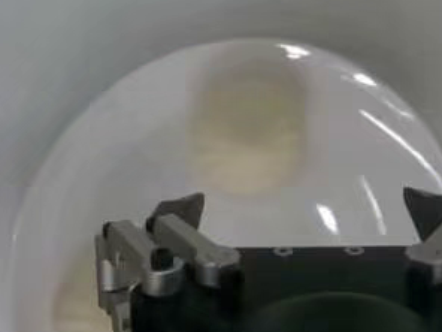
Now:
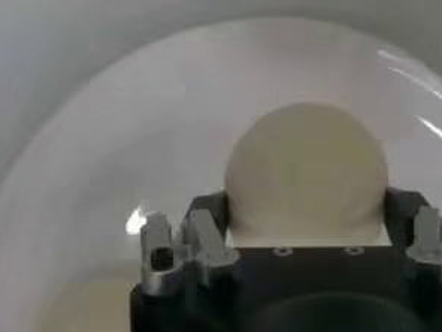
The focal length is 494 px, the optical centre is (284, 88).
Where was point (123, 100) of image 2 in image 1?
[137, 102]
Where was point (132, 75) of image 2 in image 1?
[145, 82]
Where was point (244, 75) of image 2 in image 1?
[233, 85]
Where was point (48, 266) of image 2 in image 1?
[72, 233]
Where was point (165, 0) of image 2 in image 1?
[171, 23]
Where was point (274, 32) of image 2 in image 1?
[258, 51]
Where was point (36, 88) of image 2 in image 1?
[65, 90]
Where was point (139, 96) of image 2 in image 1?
[150, 99]
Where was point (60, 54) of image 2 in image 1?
[86, 63]
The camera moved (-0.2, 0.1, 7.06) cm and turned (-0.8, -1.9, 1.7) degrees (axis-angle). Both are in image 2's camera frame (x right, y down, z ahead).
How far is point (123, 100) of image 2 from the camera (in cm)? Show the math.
Same point in image 1: (137, 102)
Lens distortion: small
With the camera's turn undone = (137, 102) rotated by (0.8, 1.9, -1.7) degrees = (155, 99)
Disparity in x = 155 - 123 = 32 px
Pixels from centre = 155 - 284 = -129 px
Depth = (focal length · move right - pixels from centre · move ahead) / disparity = (494 · (-0.2) - (-129) · 7.06) / 32 = (-98.8 - (-910.74)) / 32 = 811.94 / 32 = 25.4 cm
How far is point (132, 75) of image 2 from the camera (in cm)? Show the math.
Same point in image 1: (145, 82)
Lens distortion: small
With the camera's turn undone = (145, 82) rotated by (0.8, 1.9, -1.7) degrees = (162, 79)
Disparity in x = 162 - 132 = 30 px
Pixels from centre = 162 - 284 = -122 px
Depth = (focal length · move right - pixels from centre · move ahead) / disparity = (494 · (-0.2) - (-122) · 7.06) / 30 = (-98.8 - (-861.32)) / 30 = 762.52 / 30 = 25.4 cm
